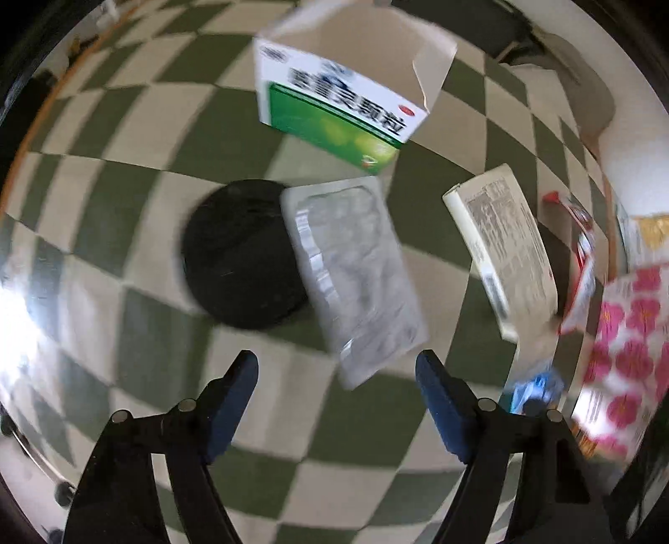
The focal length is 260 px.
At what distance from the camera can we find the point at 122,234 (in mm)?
126

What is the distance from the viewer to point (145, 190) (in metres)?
0.129

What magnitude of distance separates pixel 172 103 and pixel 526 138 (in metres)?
0.338

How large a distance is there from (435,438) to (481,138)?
25.0 cm

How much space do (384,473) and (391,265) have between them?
0.500 feet

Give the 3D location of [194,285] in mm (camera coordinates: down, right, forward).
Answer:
(1, -83, 134)

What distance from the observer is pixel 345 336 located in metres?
0.149

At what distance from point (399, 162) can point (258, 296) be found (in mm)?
127

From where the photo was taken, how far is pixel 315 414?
0.145m

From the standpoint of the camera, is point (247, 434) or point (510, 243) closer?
point (247, 434)

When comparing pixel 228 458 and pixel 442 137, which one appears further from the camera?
pixel 442 137

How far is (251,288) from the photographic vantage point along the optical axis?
0.136 metres

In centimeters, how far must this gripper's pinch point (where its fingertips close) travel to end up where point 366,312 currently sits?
3.2

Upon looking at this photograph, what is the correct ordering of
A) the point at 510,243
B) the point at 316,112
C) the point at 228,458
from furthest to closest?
1. the point at 510,243
2. the point at 228,458
3. the point at 316,112

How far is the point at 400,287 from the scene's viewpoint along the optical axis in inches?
6.03

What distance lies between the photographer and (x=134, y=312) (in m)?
0.127

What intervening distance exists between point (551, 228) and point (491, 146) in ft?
0.339

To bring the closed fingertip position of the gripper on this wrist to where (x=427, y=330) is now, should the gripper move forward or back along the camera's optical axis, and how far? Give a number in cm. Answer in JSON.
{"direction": "forward", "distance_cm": 2.7}

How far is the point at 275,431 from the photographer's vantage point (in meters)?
0.140

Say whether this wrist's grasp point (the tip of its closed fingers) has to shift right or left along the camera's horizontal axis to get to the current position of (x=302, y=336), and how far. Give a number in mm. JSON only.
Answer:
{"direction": "left", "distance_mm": 20}

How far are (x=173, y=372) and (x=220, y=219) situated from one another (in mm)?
100

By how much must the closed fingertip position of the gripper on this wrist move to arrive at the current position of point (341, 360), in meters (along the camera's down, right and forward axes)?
(0.010, 0.003, 0.018)

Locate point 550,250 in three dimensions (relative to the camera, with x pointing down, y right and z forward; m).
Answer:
(-0.034, 0.209, 0.184)

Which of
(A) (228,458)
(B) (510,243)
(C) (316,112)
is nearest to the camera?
(C) (316,112)

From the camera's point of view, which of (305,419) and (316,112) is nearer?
(316,112)

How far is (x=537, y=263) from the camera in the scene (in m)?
0.172

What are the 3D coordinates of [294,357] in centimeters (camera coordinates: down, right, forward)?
(4.3, -2.4, 14.4)
